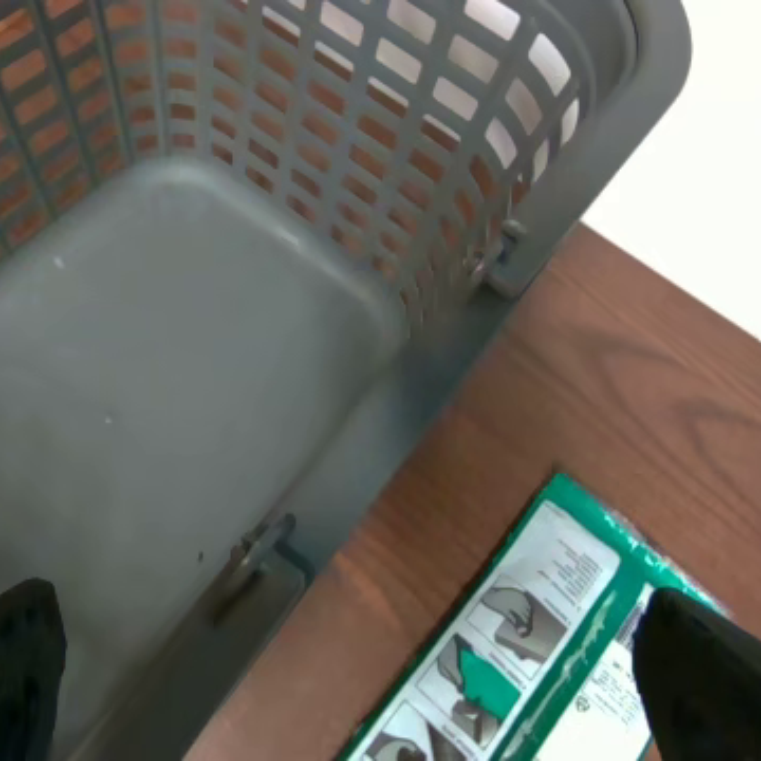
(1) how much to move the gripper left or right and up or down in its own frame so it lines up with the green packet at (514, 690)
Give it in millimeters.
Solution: 92 mm right, then 260 mm down
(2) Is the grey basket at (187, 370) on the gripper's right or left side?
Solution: left
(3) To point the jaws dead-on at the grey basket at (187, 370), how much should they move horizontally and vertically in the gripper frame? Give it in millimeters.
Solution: 110 mm left, then 119 mm down
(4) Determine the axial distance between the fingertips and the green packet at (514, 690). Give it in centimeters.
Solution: 20.5 cm
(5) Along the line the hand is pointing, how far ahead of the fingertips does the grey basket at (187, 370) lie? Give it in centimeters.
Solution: 33.5 cm
